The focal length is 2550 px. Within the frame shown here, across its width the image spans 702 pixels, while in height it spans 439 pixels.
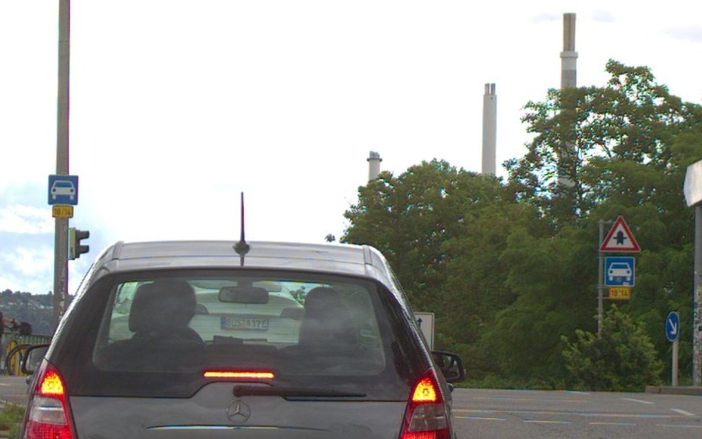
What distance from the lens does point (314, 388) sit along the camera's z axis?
9570mm

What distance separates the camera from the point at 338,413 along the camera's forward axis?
29.6 feet

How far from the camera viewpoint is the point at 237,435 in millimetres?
9012

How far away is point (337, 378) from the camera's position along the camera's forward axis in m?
9.17

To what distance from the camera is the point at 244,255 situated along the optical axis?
9.48 m

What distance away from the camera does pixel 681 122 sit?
7917cm

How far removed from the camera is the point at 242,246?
9686 millimetres

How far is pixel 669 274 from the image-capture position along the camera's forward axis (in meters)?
63.4
